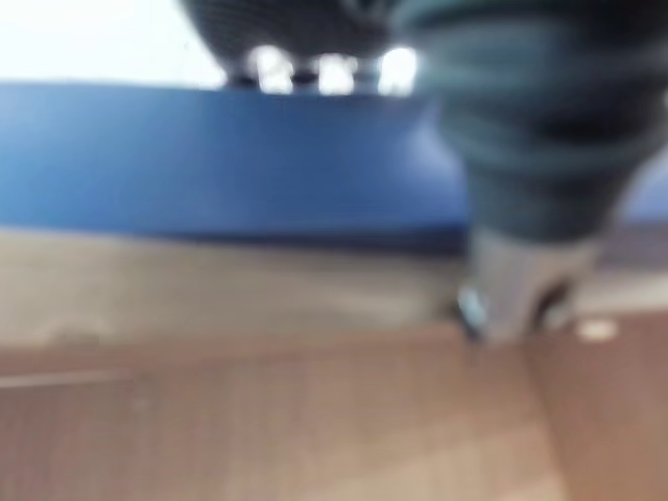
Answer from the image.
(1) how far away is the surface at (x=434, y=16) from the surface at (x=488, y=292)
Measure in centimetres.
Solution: Straight line: 8.7 centimeters.
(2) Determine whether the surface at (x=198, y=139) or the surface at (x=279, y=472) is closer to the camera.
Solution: The surface at (x=198, y=139), it seems.
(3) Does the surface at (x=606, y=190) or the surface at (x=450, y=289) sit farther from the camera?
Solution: It would be the surface at (x=450, y=289).
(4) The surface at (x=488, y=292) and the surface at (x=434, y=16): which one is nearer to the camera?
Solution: The closer one is the surface at (x=434, y=16).
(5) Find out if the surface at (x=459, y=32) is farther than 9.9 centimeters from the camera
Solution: no
